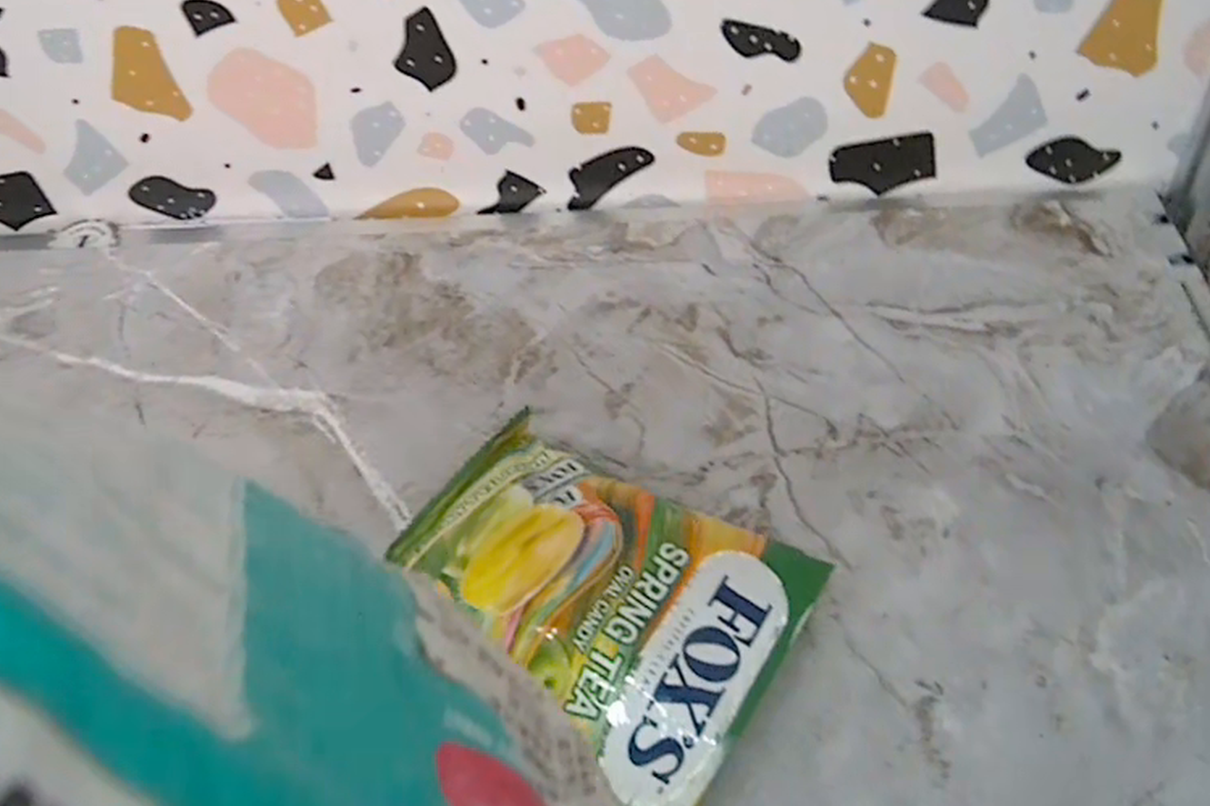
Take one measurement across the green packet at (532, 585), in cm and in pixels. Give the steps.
Real size ≈ 14.0 cm
Edges: (416, 517), (748, 712)
Size in the image = sqrt((748 - 416)^2 + (712 - 517)^2) = 385 px
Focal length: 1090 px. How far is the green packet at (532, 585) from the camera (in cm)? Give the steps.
Distance from the camera = focal length * real size / size in the image = 1090 * 14.0 / 385 = 39.6 cm
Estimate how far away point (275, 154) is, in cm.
60.1
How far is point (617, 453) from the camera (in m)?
0.47
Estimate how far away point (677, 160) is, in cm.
59.6
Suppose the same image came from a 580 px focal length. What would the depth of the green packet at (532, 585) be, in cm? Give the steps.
Distance from the camera = focal length * real size / size in the image = 580 * 14.0 / 385 = 21.1 cm
